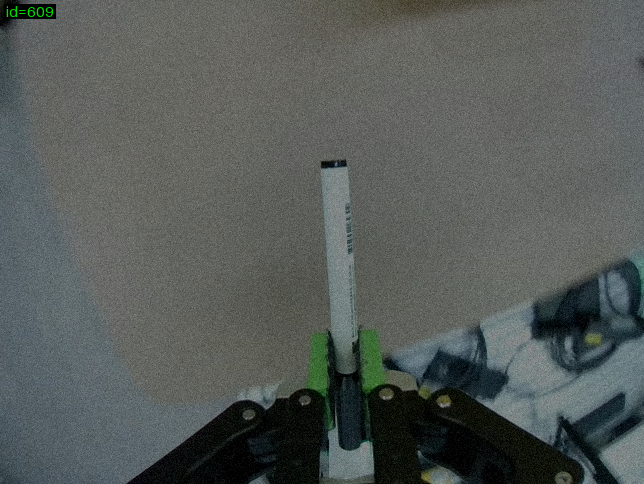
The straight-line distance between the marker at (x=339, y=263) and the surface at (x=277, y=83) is 25.8 cm.
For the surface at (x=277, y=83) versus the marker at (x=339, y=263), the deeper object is the surface at (x=277, y=83).
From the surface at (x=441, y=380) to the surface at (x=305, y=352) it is 26.8 cm.
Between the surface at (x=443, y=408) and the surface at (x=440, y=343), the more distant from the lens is the surface at (x=440, y=343).
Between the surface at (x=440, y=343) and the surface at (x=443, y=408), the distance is 47.7 cm.
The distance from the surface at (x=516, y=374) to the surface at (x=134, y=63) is 72.0 cm.
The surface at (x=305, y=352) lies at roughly 39.4 cm from the camera.
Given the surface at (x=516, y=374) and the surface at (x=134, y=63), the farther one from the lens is the surface at (x=516, y=374).
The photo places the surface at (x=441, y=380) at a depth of 53.0 cm.
